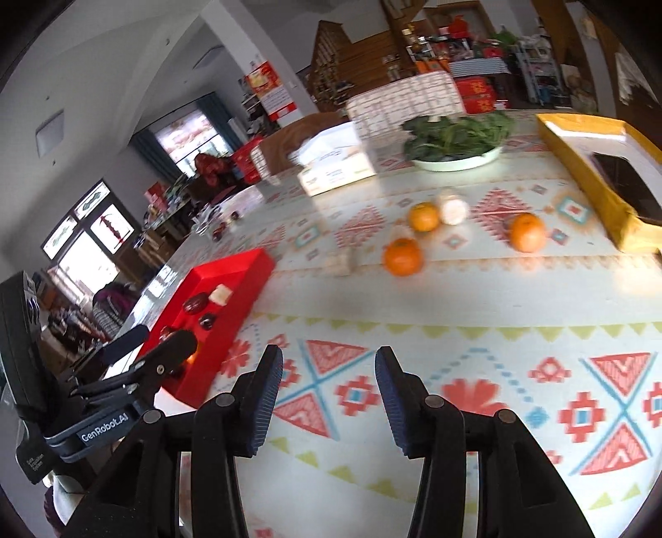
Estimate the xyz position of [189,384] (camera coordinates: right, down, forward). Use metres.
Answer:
(-0.154, 0.111, 0.240)

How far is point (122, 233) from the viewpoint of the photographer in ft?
12.285

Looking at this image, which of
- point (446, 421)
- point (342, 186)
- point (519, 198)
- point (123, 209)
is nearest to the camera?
point (446, 421)

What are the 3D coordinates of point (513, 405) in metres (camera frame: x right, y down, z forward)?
(0.116, 0.075, 0.114)

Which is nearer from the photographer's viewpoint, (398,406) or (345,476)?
(398,406)

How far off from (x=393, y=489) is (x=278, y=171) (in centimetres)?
114.4

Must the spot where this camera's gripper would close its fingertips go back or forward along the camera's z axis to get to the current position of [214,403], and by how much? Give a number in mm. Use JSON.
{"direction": "back", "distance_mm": 57}

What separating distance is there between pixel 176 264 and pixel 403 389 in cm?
86.3

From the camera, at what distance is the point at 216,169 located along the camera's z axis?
10.549ft

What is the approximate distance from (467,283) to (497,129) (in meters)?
0.269

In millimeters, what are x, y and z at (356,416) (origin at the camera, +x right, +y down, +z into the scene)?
(22, 95, 167)

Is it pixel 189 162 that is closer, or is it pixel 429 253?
pixel 429 253

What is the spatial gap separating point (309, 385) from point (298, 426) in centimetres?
3.8

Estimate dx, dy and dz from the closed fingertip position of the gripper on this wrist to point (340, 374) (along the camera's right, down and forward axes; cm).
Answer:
(1.0, 3.6, 7.0)

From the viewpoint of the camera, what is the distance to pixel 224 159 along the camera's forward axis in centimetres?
336.2

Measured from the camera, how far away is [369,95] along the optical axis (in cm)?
71.1

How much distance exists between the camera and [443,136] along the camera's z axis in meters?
0.304

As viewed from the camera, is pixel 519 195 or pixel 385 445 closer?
pixel 385 445

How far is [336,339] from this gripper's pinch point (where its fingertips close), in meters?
0.098

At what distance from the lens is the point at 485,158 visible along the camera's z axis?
27.8 centimetres

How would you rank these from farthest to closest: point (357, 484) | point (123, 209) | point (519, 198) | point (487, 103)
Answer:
point (123, 209) → point (487, 103) → point (519, 198) → point (357, 484)

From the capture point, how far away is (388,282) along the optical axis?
0.241 metres

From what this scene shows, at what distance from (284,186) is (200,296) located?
42.2cm

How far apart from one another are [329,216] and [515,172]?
294 millimetres

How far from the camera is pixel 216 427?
61 mm

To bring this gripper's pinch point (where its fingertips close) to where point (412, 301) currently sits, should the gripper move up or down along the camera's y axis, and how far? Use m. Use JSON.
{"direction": "up", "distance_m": 0.023}

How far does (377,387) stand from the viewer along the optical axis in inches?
6.91
